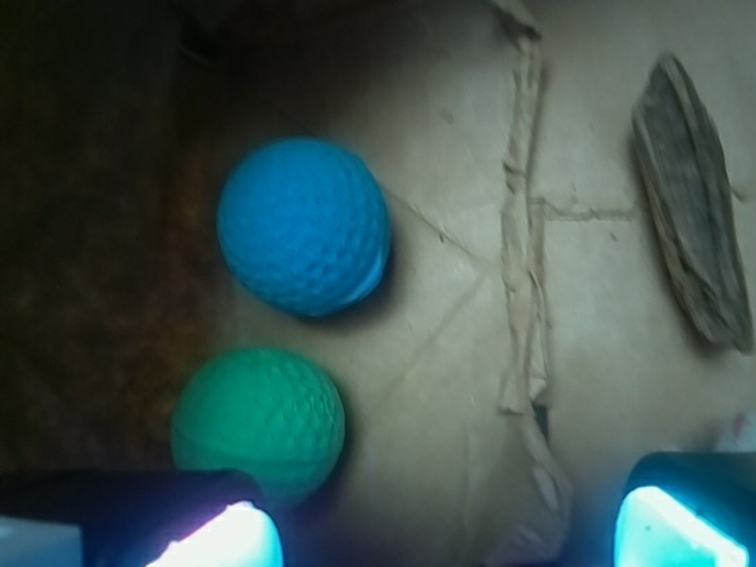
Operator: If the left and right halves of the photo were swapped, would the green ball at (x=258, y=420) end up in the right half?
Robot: yes
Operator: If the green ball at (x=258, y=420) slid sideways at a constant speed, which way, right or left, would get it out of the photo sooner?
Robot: left
